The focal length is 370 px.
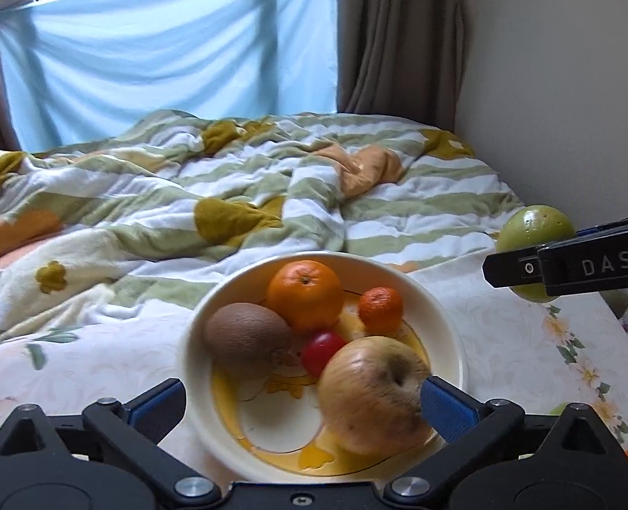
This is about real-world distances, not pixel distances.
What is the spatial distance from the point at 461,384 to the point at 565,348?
0.493 ft

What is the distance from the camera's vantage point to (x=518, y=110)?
0.913 meters

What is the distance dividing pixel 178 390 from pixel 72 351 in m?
0.210

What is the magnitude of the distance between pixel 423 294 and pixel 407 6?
1.220 metres

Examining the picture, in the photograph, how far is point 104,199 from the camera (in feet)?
2.362

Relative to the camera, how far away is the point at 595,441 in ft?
0.211

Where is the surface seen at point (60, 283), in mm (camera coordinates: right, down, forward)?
(-451, 37, 539)

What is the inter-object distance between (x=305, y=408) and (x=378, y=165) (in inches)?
27.99

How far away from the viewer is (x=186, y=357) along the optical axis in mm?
225

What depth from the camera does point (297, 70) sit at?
1.304 metres

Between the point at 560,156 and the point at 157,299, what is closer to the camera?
the point at 157,299

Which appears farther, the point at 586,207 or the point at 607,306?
the point at 586,207

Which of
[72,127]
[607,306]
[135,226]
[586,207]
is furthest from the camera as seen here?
[72,127]

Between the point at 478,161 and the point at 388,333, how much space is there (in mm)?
831

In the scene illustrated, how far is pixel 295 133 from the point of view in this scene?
0.991m

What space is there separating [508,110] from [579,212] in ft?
1.287

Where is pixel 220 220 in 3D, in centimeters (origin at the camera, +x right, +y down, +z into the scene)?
(-16.5, -6.3, 64.1)

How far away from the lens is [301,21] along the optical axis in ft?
3.875

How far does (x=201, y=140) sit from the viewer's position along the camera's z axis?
37.80 inches

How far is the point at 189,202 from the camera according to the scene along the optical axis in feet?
2.172

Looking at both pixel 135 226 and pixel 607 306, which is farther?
pixel 135 226

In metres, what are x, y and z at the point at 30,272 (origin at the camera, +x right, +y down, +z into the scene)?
(-0.519, 0.015, 0.526)

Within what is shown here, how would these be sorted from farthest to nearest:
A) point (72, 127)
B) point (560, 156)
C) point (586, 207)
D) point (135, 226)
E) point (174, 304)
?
point (72, 127)
point (560, 156)
point (586, 207)
point (135, 226)
point (174, 304)
